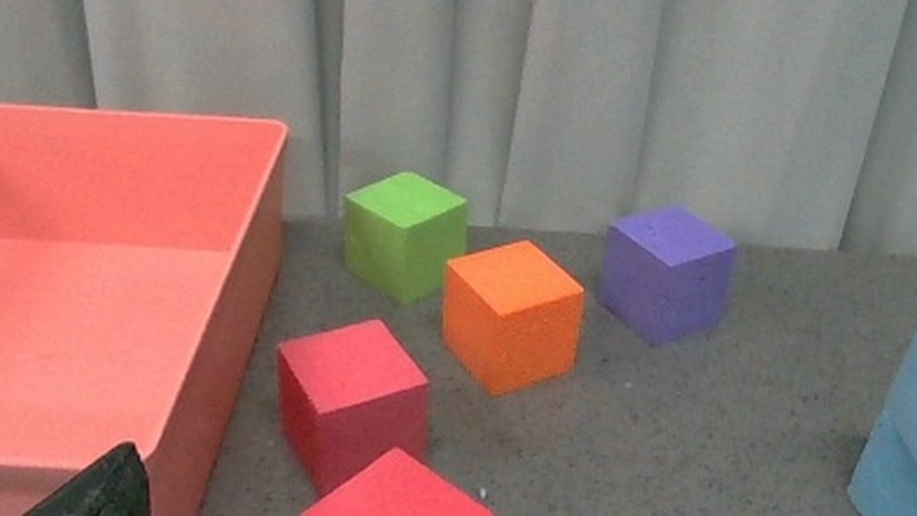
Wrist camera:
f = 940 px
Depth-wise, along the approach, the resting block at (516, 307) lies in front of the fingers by 15 in.
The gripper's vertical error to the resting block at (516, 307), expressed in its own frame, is 8 in down.
